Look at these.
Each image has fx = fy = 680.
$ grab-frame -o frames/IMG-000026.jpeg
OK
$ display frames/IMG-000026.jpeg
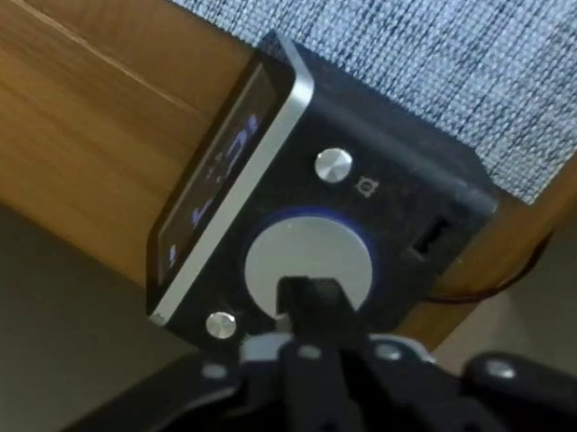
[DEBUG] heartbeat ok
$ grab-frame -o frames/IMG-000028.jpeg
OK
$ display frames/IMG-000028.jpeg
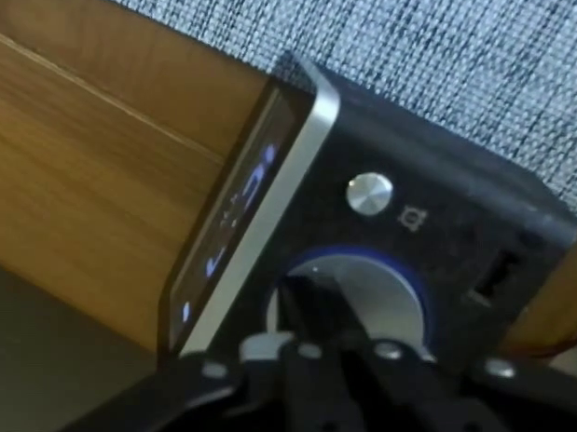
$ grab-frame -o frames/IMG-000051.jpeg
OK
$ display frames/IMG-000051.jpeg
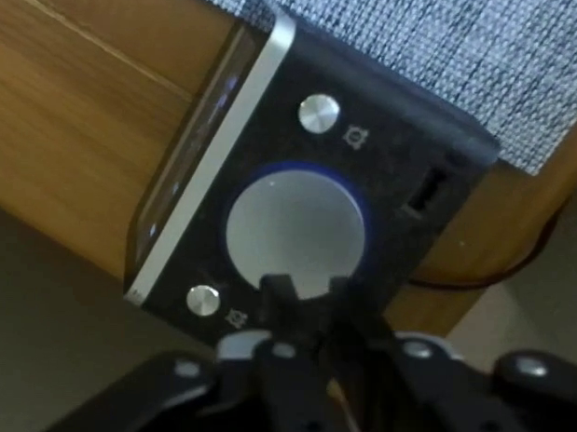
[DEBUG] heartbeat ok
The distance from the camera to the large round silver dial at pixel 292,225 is 0.19 m.
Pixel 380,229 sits 0.19 m from the camera.
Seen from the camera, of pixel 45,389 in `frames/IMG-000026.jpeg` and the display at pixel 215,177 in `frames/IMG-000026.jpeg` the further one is pixel 45,389 in `frames/IMG-000026.jpeg`.
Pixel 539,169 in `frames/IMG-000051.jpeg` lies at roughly 0.25 m from the camera.
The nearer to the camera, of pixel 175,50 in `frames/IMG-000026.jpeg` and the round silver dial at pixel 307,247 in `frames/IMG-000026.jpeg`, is the round silver dial at pixel 307,247 in `frames/IMG-000026.jpeg`.
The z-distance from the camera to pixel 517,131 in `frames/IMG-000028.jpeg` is 0.22 m.
